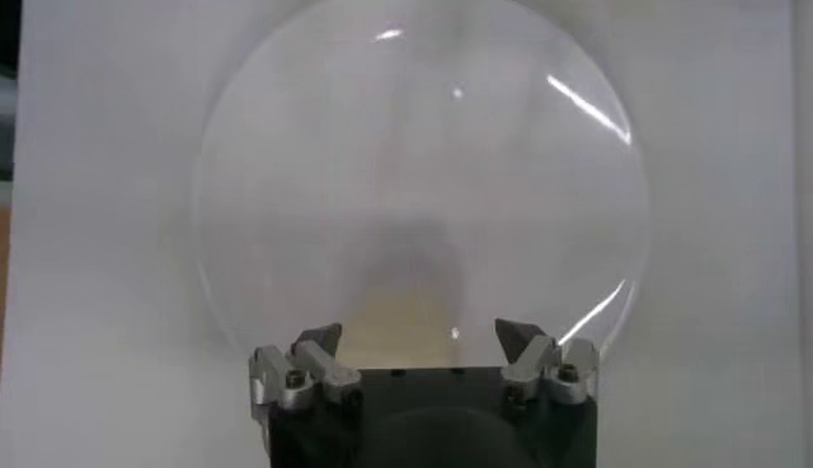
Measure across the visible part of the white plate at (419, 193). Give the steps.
Actual size ~ 32.2 cm
Opposite edges: (197, 183), (644, 183)
Size in pixels = 644 - 197 = 447 px
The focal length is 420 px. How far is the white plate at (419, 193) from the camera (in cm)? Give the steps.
Distance from the camera = focal length * actual size / size in pixels = 420 * 32.2 / 447 = 30.3 cm
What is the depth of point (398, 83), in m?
0.311
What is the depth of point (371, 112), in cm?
30.9
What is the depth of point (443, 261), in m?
0.309
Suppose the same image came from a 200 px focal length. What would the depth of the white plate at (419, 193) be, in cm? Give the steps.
Distance from the camera = focal length * actual size / size in pixels = 200 * 32.2 / 447 = 14.4 cm
